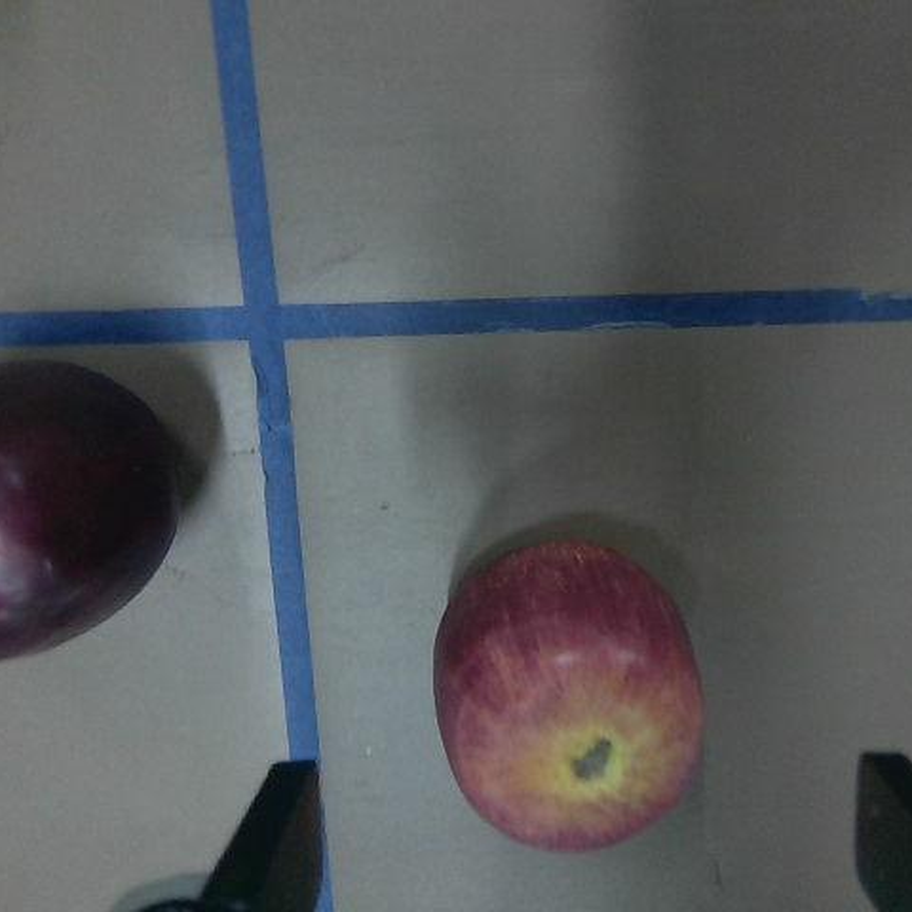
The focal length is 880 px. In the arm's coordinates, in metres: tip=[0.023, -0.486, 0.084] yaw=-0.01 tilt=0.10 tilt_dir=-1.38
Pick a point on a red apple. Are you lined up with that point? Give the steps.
Red apple: at (567, 673)
Where the gripper would land: (560, 637)
Error right in the picture ≈ 0.001 m
Error up in the picture ≈ -0.008 m
Picture right, in the arm's axes = (cos(yaw), sin(yaw)) = (cos(-0.01), sin(-0.01)) = (1.000, -0.010)
Picture up, in the arm's axes = (-sin(yaw), cos(yaw)) = (0.010, 1.000)
Move = error right × picture right + error up × picture up = 0.001 × (1.000, -0.010) + (-0.008) × (0.010, 1.000) = (0.001, -0.008) m
New position = tip + move = (0.023, -0.486) + (0.001, -0.008) = (0.024, -0.494) m
Distance to move = √(0.001² + (-0.008)²) = 0.008 m
Lined up (within 0.02 m)? 0.008 < 0.02, so yes
